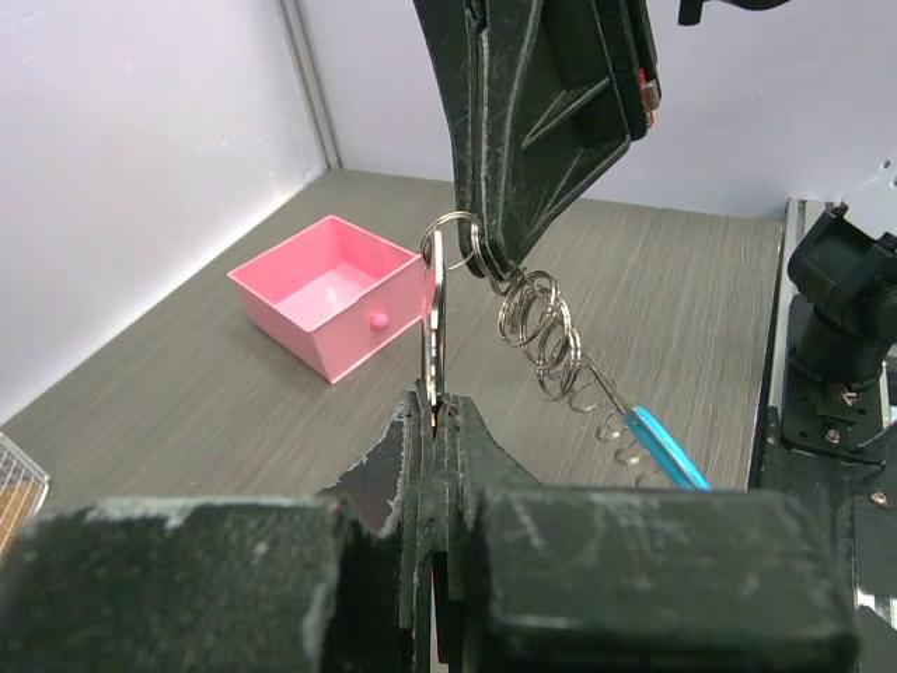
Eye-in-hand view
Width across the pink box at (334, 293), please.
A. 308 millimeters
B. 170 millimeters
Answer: B
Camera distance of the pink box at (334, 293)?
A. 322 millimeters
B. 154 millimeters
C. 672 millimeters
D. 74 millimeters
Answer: C
